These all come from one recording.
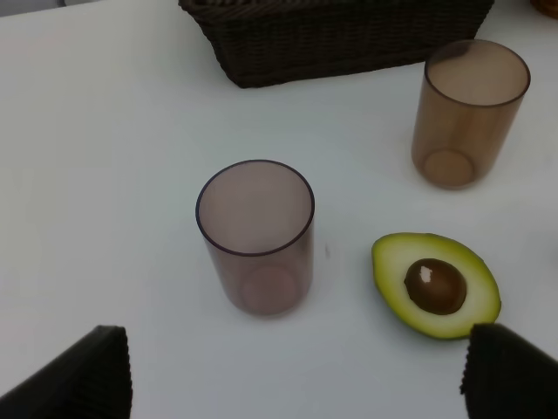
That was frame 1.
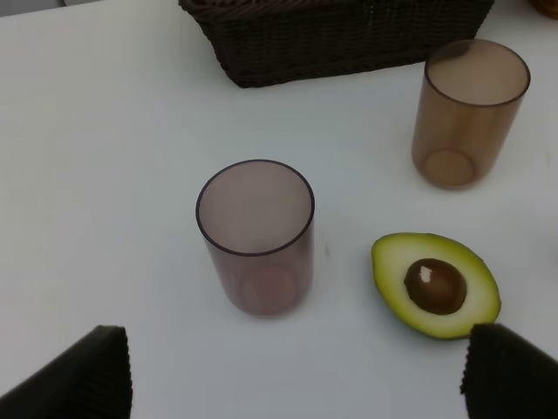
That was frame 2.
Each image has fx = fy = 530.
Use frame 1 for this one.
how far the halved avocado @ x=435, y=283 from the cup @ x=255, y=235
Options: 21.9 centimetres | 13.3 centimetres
13.3 centimetres
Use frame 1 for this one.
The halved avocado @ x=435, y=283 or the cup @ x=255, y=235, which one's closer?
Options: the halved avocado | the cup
the halved avocado
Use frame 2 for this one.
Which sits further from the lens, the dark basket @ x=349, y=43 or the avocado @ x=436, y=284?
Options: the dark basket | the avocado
the dark basket
